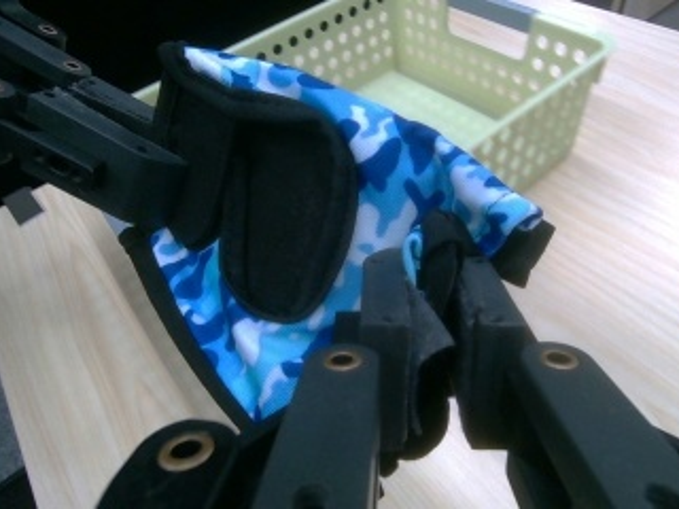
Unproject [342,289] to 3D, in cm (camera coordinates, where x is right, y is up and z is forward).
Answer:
(0.1, -0.7, 9.9)

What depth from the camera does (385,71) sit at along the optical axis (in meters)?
0.430

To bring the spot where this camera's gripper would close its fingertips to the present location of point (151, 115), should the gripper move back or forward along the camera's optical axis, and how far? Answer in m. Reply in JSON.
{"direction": "forward", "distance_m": 0.035}

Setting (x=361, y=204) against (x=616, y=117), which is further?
(x=616, y=117)

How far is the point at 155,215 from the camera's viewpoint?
0.139 m

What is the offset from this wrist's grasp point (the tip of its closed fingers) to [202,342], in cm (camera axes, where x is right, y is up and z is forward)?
(-5.6, -1.8, 2.1)

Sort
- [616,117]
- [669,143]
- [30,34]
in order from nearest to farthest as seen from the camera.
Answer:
[30,34]
[669,143]
[616,117]

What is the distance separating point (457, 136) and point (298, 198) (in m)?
0.292

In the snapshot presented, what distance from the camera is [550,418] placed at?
0.054 meters

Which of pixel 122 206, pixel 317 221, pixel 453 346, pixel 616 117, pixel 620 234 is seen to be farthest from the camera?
pixel 616 117

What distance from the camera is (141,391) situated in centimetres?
27.6

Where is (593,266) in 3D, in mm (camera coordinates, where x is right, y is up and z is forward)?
(153, -7, 265)

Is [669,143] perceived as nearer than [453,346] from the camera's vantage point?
No

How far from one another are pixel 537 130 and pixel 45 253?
14.22 inches

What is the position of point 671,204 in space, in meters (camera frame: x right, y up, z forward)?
(0.215, 0.032, 0.280)

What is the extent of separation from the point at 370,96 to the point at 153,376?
288 mm

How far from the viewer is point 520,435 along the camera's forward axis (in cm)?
6.6

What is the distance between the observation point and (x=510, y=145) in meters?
0.255

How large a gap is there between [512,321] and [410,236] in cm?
3.0

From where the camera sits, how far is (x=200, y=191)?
0.391ft

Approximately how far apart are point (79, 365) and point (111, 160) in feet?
0.708

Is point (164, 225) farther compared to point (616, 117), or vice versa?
point (616, 117)

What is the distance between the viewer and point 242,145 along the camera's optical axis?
0.107m

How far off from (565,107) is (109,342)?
0.319m

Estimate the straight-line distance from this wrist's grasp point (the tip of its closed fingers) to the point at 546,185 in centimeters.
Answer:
24.2

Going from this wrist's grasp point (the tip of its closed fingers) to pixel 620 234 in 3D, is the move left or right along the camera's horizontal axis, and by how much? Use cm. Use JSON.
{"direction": "right", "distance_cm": 15.8}

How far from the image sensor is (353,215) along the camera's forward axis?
0.315 feet
